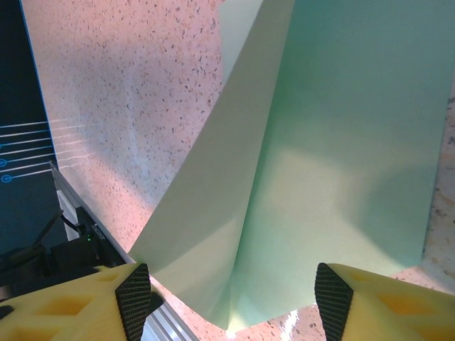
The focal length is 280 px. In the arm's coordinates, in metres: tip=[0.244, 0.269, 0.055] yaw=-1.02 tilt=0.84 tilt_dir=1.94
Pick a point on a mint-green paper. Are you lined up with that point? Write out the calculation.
Mint-green paper: at (340, 195)
Going straight down, the gripper lands at: (313, 226)
Error right in the image ≈ 0.010 m
Error up in the image ≈ 0.018 m
Image right, in the arm's axes = (cos(yaw), sin(yaw)) = (cos(-1.02), sin(-1.02)) = (0.523, -0.852)
Image up, in the arm's axes = (-sin(yaw), cos(yaw)) = (0.852, 0.523)
Move = error right * image right + error up * image up = 0.010 * (0.523, -0.852) + 0.018 * (0.852, 0.523) = (0.021, 0.001) m
Goal = tip + move = (0.244, 0.269) + (0.021, 0.001) = (0.265, 0.270) m
Length of the move = sqrt(0.021^2 + 0.001^2) = 0.021 m
Lined up (within 0.02 m)? 0.021 >= 0.02, so no
